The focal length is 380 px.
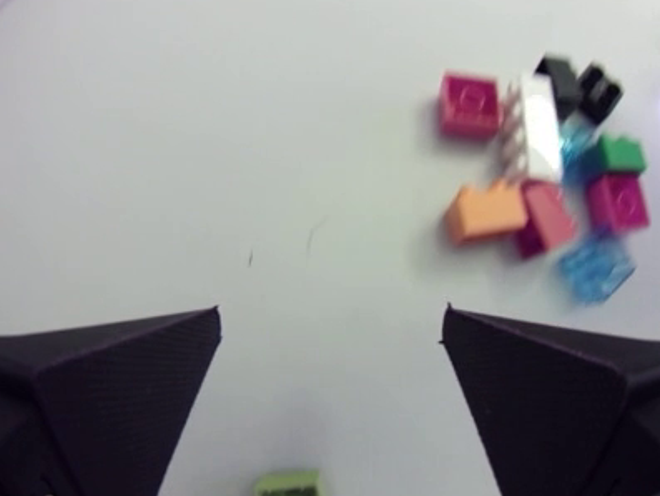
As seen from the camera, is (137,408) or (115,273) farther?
(115,273)

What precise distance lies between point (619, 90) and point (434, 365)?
0.21 m

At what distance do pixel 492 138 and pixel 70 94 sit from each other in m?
0.32

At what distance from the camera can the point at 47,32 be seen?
0.27 meters

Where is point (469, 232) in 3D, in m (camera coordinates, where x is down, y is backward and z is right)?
(-0.006, -0.159, 0.062)

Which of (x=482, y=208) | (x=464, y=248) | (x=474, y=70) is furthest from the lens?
(x=474, y=70)

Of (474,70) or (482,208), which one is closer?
(482,208)

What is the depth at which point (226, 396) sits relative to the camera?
0.600 feet

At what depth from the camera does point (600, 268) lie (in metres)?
0.16

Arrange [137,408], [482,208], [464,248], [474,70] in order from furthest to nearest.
[474,70]
[464,248]
[482,208]
[137,408]

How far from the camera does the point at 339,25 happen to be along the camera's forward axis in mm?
224

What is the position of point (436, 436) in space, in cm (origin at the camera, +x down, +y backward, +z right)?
(9.6, -17.0, 5.3)

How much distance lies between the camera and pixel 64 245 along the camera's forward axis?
210mm

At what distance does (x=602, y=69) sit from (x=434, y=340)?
20.4 cm

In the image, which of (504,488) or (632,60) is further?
(632,60)

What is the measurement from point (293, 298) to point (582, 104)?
212 mm

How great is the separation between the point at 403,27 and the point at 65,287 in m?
0.28

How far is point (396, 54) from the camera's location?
21.6 centimetres

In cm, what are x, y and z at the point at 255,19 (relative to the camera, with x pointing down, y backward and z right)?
(-16.4, -23.3, -5.4)

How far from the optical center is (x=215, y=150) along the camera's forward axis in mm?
212

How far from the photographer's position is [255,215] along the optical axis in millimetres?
201

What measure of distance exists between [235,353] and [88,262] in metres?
0.11

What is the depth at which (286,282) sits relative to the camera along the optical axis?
19.2 cm
